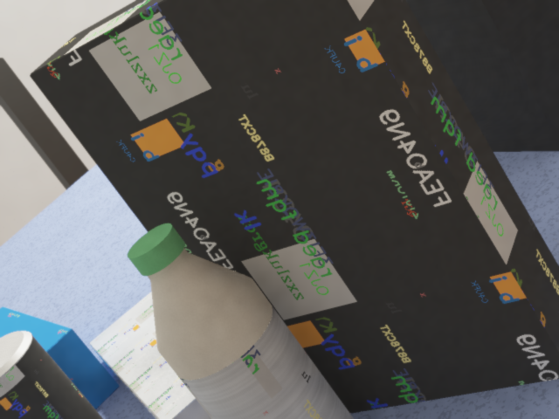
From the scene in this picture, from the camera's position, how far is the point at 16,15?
3.613 metres

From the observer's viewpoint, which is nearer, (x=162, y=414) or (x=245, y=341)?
(x=245, y=341)

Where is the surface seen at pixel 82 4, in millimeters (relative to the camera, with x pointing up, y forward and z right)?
(769, 3706, -739)

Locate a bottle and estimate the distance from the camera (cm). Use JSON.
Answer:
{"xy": [228, 338], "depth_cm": 53.6}

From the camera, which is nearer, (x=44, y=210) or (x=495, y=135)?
(x=495, y=135)

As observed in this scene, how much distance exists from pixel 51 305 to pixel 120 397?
0.340m

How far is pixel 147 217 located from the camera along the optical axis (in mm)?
600

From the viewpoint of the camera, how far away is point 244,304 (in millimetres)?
543

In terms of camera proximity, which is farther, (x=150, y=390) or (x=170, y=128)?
(x=150, y=390)

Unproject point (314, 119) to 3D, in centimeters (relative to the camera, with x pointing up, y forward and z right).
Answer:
(4.7, 50.9, 1.8)

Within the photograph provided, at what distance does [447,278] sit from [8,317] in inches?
22.35

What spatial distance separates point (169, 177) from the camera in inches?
22.57

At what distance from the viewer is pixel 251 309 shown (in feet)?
1.790

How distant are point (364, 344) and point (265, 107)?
166mm

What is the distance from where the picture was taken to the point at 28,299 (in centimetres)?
123.2

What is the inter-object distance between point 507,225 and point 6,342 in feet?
1.421

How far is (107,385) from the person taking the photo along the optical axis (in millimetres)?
864

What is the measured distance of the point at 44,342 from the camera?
0.854m
